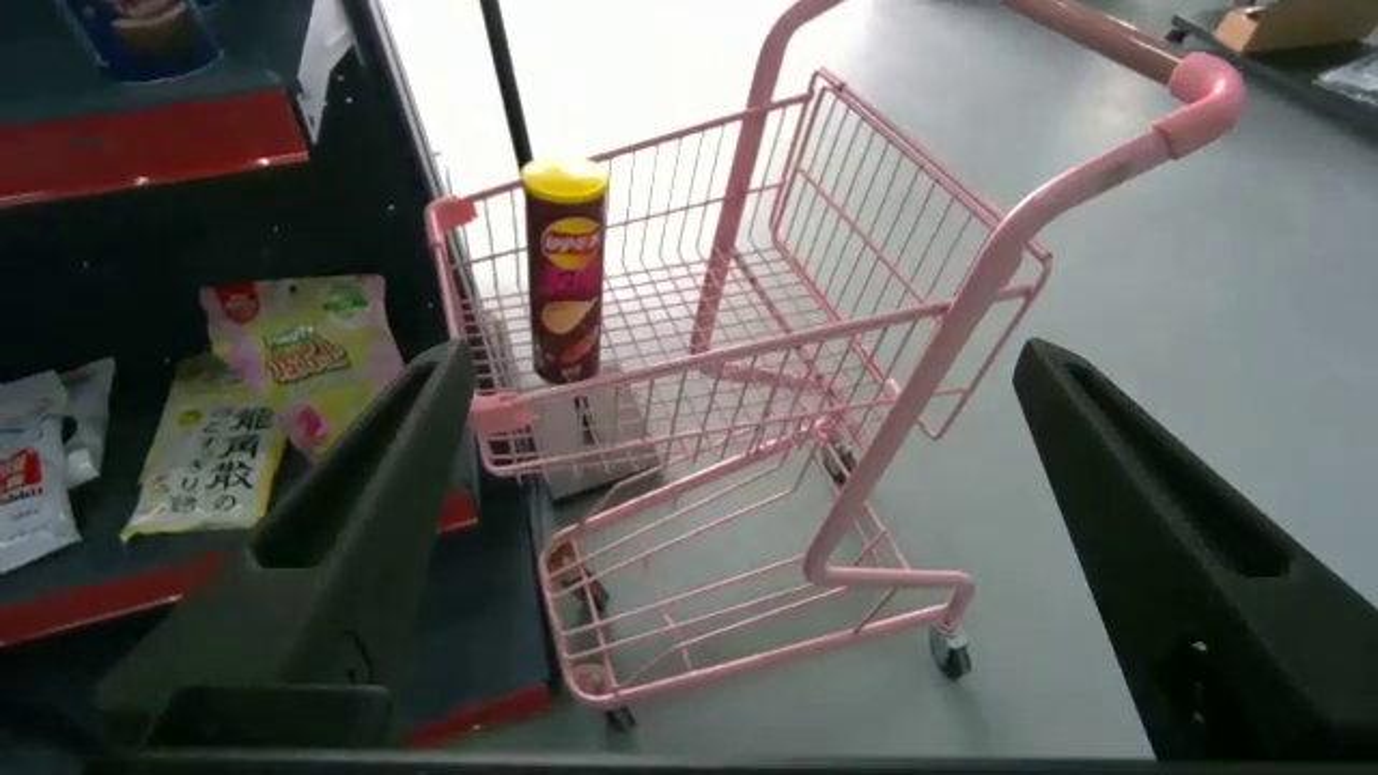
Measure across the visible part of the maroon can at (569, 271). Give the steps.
Physical span ≈ 6.0 cm
Edges: (530, 271), (601, 271)
Apparent span = 601 - 530 = 71 px
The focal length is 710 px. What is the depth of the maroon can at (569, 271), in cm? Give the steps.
Depth = focal length · physical span / apparent span = 710 · 6.0 / 71 = 60.0 cm
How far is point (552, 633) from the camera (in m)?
1.044
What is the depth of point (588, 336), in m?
0.660
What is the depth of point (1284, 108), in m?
2.313
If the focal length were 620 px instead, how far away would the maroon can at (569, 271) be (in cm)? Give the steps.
Depth = focal length · physical span / apparent span = 620 · 6.0 / 71 = 52.4 cm
